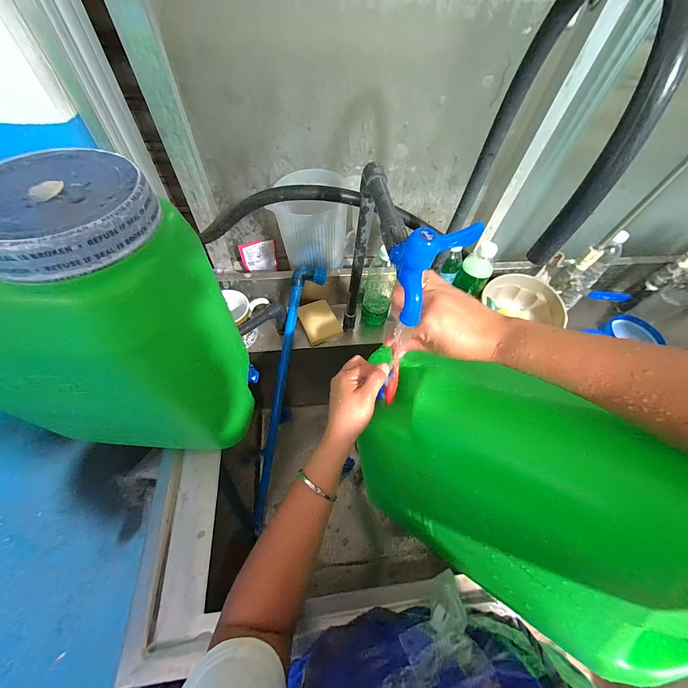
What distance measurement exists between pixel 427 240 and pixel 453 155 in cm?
46.2

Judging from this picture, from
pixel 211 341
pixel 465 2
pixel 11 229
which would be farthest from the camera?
pixel 465 2

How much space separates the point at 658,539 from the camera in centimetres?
22.7

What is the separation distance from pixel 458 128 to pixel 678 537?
2.088 ft

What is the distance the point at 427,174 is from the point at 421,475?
575mm

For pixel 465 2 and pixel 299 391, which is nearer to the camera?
pixel 465 2

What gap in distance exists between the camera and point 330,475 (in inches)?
13.40

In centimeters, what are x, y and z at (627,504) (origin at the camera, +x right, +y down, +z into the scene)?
(23.0, 13.0, 23.7)

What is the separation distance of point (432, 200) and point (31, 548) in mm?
966

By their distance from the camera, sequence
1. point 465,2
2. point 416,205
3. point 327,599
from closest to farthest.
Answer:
point 465,2, point 327,599, point 416,205

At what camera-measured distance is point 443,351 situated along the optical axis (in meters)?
0.316

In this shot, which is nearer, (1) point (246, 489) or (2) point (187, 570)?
(2) point (187, 570)

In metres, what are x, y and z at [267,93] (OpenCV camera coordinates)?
(-0.125, -0.409, 0.476)

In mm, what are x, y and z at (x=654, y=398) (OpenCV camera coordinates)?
(227, 40, 213)

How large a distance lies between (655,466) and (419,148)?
58.9 centimetres

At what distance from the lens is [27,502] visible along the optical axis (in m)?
0.456

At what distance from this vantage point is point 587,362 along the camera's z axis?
24.4 cm

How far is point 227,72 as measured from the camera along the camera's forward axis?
450mm

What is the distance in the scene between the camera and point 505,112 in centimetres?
33.1

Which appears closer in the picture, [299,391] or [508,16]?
[508,16]

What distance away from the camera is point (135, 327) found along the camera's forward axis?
239 mm

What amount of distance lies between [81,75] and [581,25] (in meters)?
0.697

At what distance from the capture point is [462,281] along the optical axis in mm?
598
